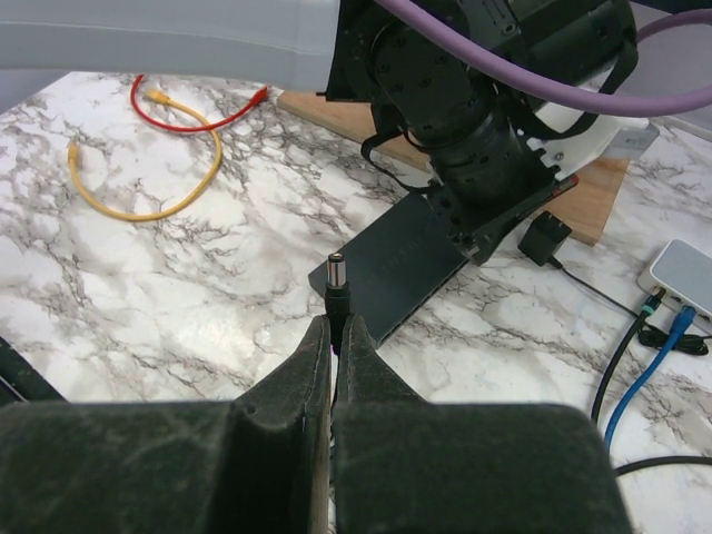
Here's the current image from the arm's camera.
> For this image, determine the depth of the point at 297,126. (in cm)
58.2 cm
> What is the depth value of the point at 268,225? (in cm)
50.3 cm
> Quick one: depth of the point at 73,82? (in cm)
62.7 cm
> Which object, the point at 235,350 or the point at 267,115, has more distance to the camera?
the point at 267,115
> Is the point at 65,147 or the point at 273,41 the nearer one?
the point at 273,41
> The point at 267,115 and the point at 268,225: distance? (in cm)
18.4 cm
